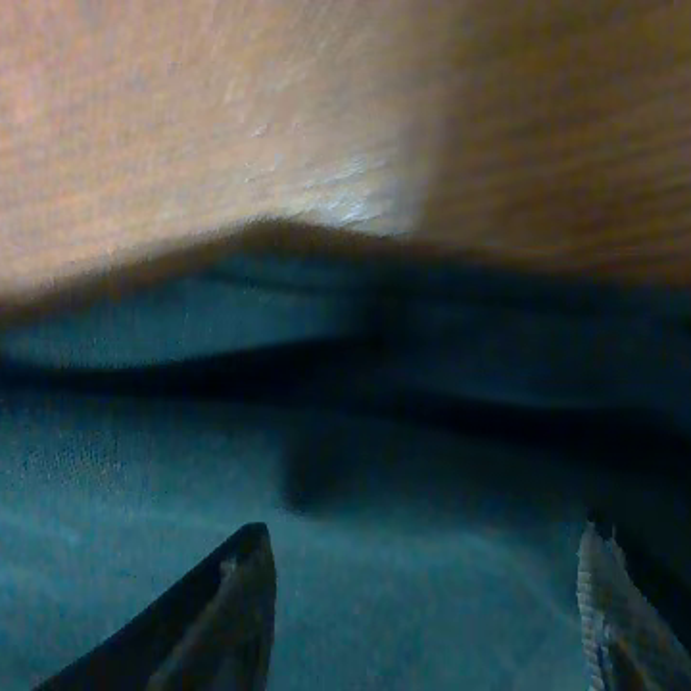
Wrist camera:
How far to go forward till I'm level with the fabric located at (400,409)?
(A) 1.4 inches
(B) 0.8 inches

(A)

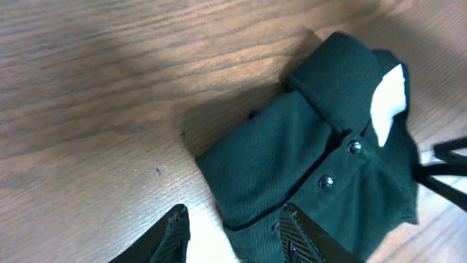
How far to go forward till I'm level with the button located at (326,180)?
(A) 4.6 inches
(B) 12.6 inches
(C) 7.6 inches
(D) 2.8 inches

(D)

